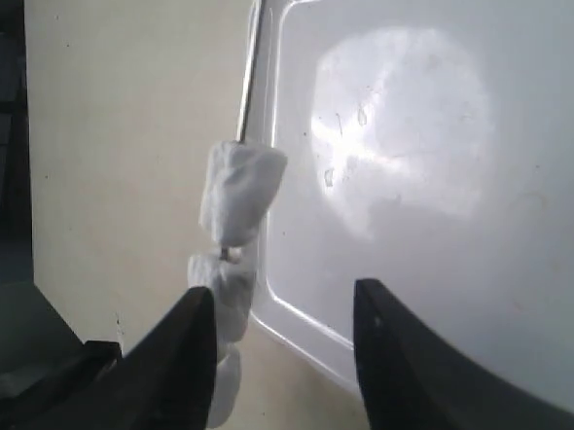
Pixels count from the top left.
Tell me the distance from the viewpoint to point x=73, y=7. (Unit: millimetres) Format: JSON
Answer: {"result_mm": 540}
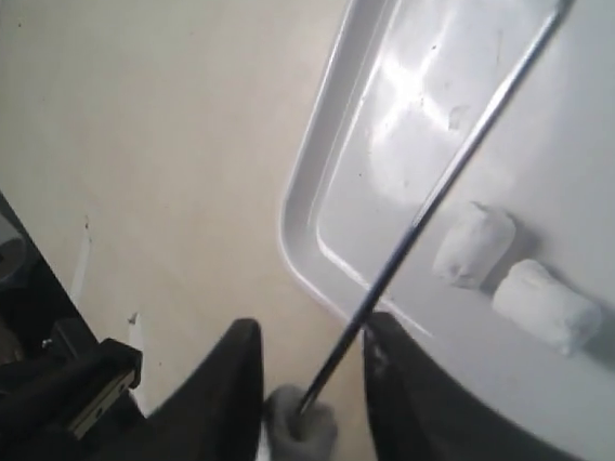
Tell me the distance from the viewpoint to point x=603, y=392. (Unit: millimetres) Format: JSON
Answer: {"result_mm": 159}
